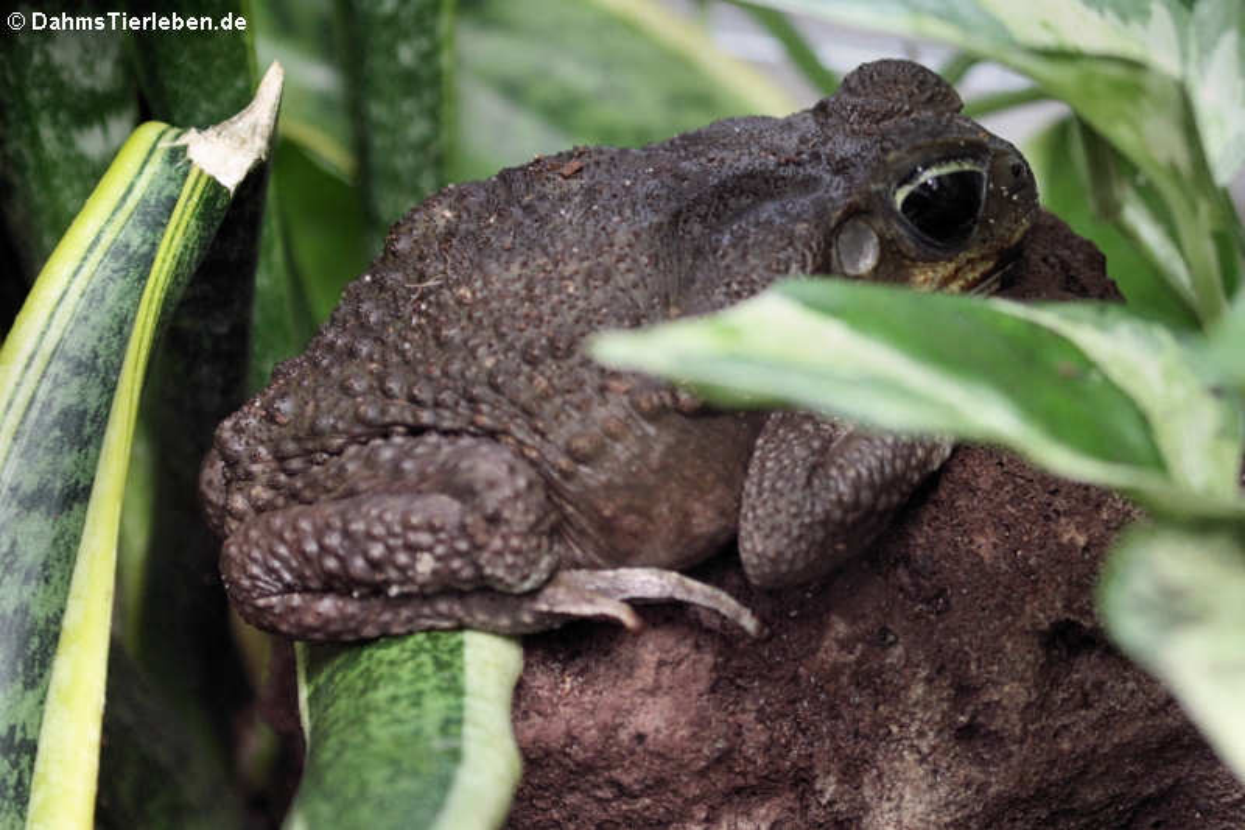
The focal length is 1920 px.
Estimate depth: the toad located at (x=568, y=441). Give it in inches.
10.9 in
Give me the depth of the green leaf located at (x=408, y=732). Give it in inches.
9.6 in
Distance between the green leaf located at (x=408, y=732) and the toad located at (x=568, y=441) please
Give it in inches.
2.1 in
Camera distance of pixel (x=11, y=148)? Give it in inches.
11.8 in
Pixel (x=469, y=282): less than 6 in from camera?
No
